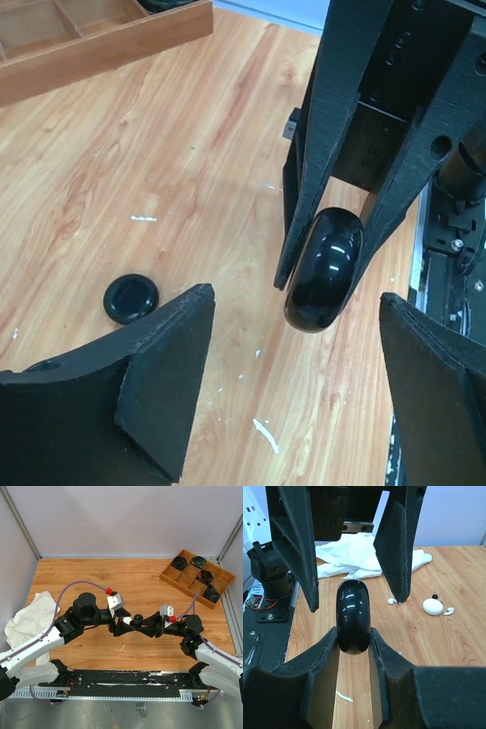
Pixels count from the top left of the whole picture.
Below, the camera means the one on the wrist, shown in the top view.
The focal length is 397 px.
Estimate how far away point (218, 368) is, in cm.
36.3
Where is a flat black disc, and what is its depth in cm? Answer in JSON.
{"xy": [131, 298], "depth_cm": 36.1}
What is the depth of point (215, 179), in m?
0.455
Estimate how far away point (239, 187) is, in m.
0.455
